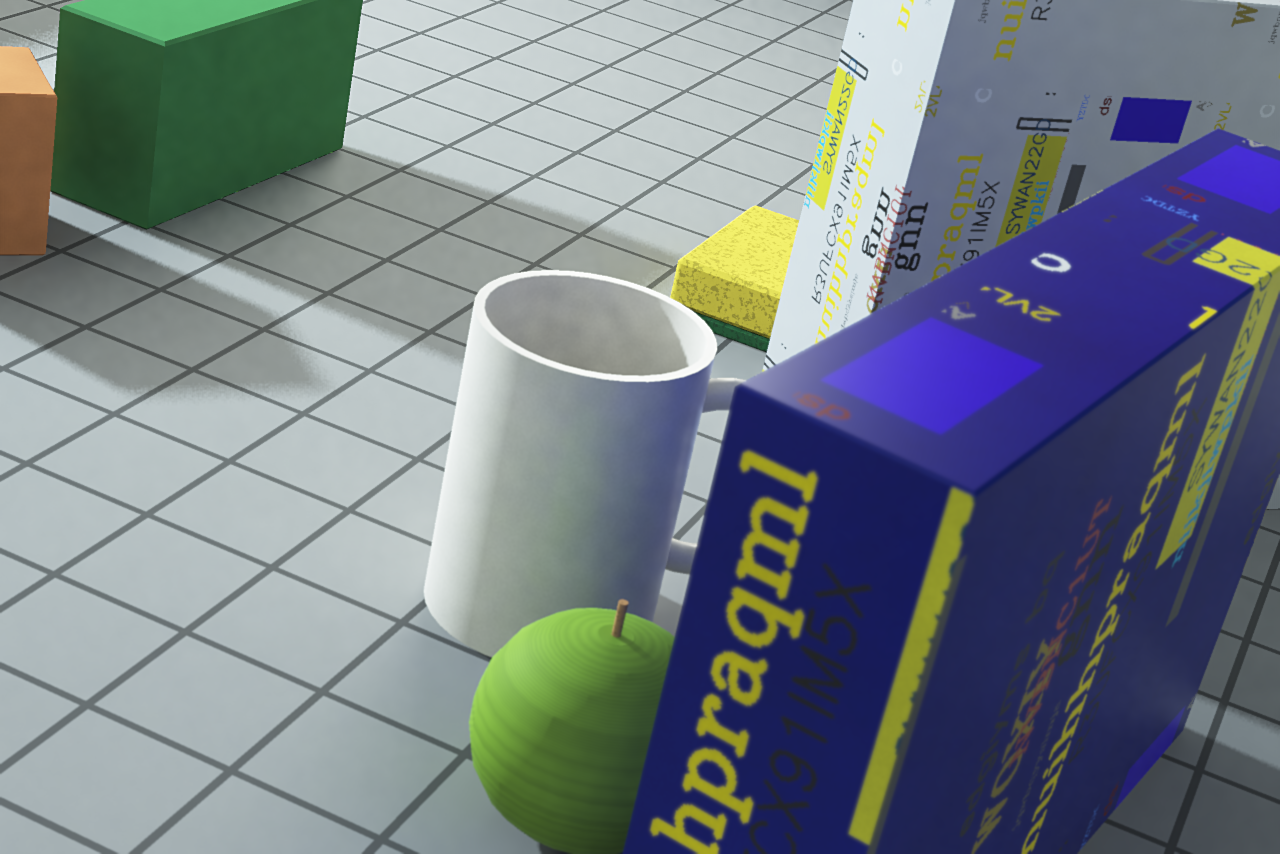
Seen from the camera, the spot at (868, 401) lies at a depth of 0.410 m.
Depth comparison of the block seen at (195, 98) and the mug seen at (568, 453): the farther is the block.
Of the spot at (365, 734) and the spot at (335, 374), the camera is farther from the spot at (335, 374).
Comparing the spot at (503, 138) and the spot at (24, 806), the smaller distance from the camera belongs to the spot at (24, 806).
The depth of the spot at (127, 11) is 0.860 m.
From the look of it, the spot at (744, 123) is 1.142 m from the camera.
